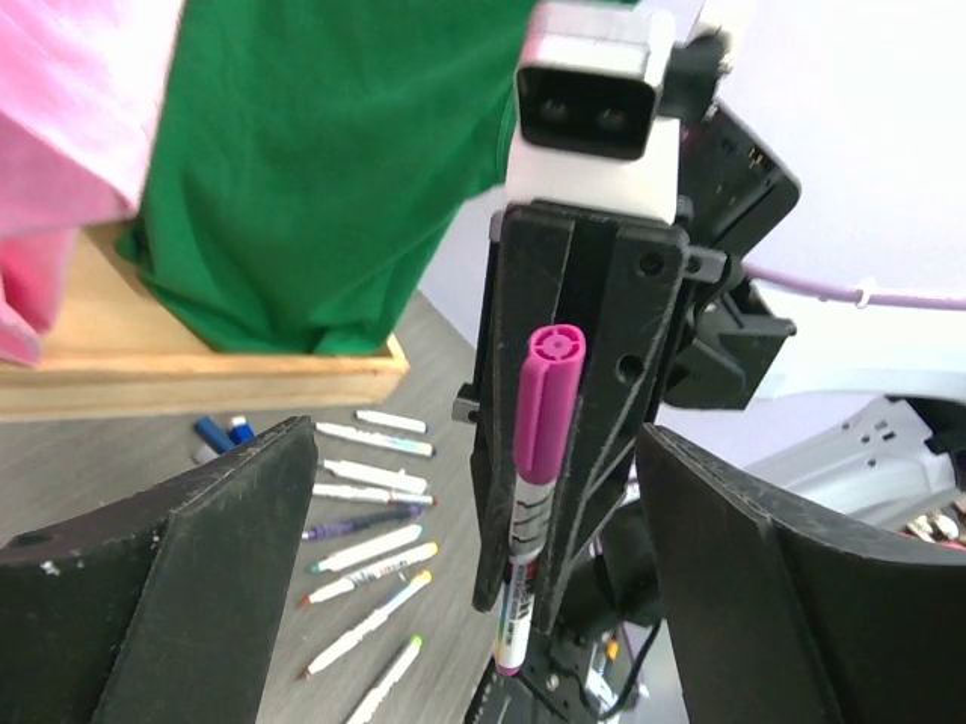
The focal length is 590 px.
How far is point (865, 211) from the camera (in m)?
0.630
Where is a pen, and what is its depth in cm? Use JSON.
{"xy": [347, 641], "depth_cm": 39.6}
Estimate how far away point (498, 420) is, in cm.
18.7
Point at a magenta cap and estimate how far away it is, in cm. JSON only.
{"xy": [559, 346], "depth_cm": 13.2}
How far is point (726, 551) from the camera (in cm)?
9.5
